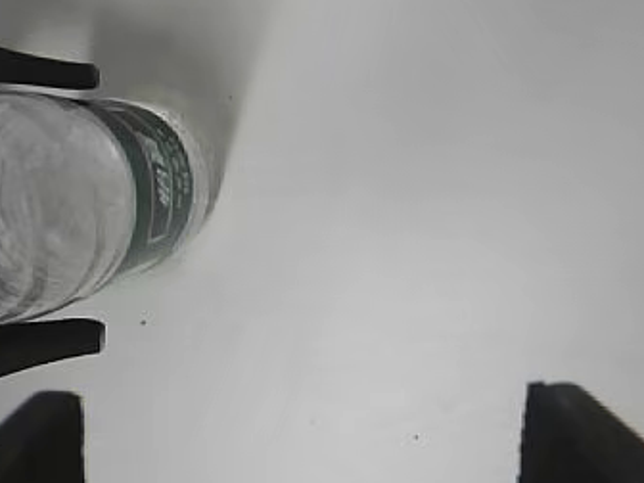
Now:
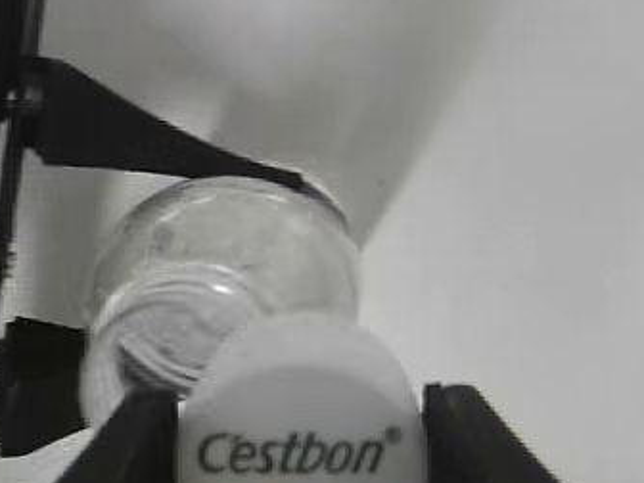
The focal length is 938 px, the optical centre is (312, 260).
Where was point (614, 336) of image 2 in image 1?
[475, 206]
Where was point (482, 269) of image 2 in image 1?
[336, 165]
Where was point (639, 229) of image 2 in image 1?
[475, 96]
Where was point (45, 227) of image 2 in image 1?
out of view
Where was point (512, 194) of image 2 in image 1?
[348, 88]
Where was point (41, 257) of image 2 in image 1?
out of view
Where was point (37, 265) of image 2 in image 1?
out of view
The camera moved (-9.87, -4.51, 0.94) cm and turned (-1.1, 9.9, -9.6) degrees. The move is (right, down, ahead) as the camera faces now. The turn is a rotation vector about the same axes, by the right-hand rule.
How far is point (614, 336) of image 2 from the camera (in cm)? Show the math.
Same point in image 1: (475, 206)
Lens distortion: small
Corrected for the turn = (475, 206) rotated by (1.1, -9.9, 9.6) degrees = (320, 203)
Shift in x = 320 − 614 = -294 px
Pixels from centre = 320 − 312 = 8 px
Depth = (focal length × move right − pixels from centre × move ahead) / shift = (938 × (-9.87) − 8 × 0.94) / (-294) = (-9258.06 − 7.52) / (-294) = -9265.58 / (-294) = 31.5 cm
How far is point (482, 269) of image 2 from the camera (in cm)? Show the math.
Same point in image 1: (336, 165)
Lens distortion: small
Corrected for the turn = (336, 165) rotated by (1.1, -9.9, 9.6) degrees = (191, 138)
Shift in x = 191 − 482 = -291 px
Pixels from centre = 191 − 312 = -121 px
Depth = (focal length × move right − pixels from centre × move ahead) / shift = (938 × (-9.87) − (-121) × 0.94) / (-291) = (-9258.06 − (-113.74)) / (-291) = -9144.32 / (-291) = 31.4 cm
